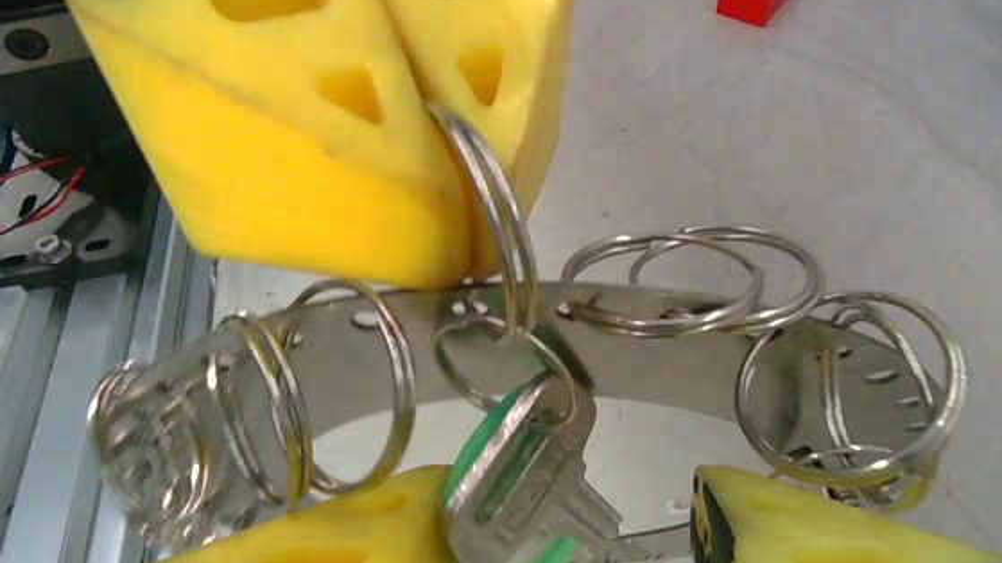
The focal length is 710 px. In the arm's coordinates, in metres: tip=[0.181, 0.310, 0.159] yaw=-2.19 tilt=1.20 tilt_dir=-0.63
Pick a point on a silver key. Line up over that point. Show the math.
Silver key: at (524, 490)
Where the gripper would land: (576, 502)
Error right in the image ~ -0.007 m
Error up in the image ~ -0.001 m
Image right, in the arm's axes = (cos(yaw), sin(yaw)) = (cos(-2.19), sin(-2.19)) = (-0.580, -0.814)
Image up, in the arm's axes = (-sin(yaw), cos(yaw)) = (0.814, -0.580)
Move = error right * image right + error up * image up = -0.007 * (-0.580, -0.814) + (-0.001) * (0.814, -0.580) = (0.003, 0.006) m
New position = tip + move = (0.181, 0.310) + (0.003, 0.006) = (0.184, 0.316) m
Distance to move = sqrt(0.003**2 + 0.006**2) = 0.007 m
Lined up before moving (within 0.02 m)? 0.007 < 0.02, so yes
